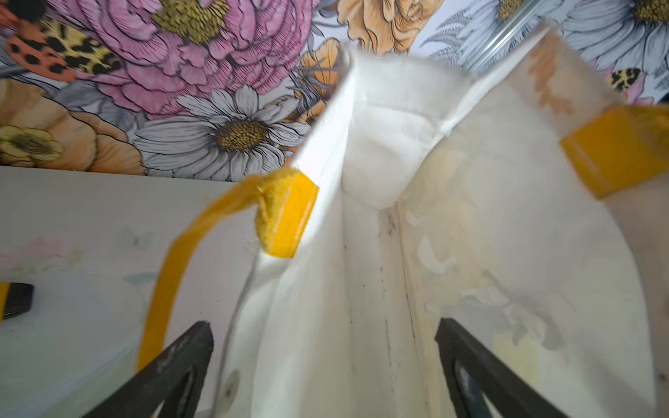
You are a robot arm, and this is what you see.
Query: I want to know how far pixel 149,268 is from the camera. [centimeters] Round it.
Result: 35 centimeters
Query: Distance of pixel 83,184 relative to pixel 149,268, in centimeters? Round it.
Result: 16 centimeters
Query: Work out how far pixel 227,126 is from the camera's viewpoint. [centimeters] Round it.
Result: 45 centimeters
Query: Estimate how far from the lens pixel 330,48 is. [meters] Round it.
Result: 0.43 meters
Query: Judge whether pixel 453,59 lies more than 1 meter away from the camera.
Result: No
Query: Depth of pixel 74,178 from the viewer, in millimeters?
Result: 357 millimeters
